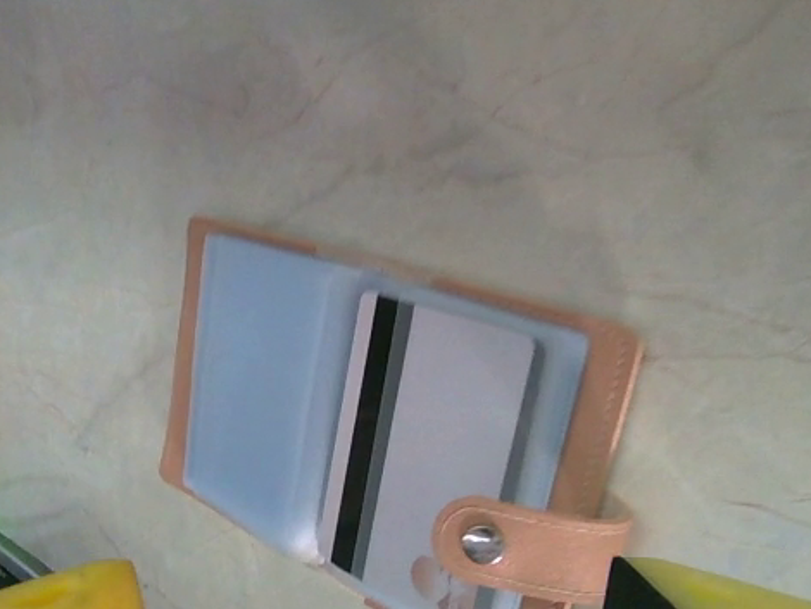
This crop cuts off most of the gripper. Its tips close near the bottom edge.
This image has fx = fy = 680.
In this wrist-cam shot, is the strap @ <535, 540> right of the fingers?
yes
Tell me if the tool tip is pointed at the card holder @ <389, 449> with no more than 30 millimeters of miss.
no
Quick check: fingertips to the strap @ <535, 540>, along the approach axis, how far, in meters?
0.049 meters in the pointing direction.
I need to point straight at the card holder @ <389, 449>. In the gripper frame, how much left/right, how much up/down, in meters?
Move the gripper 0.006 meters to the right and 0.042 meters down.
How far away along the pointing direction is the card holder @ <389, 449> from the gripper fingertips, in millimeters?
93 millimeters or so.
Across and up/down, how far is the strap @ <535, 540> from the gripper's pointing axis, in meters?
To line the gripper up with the strap @ <535, 540> in its own frame, it should move 0.037 meters to the right and 0.036 meters down.
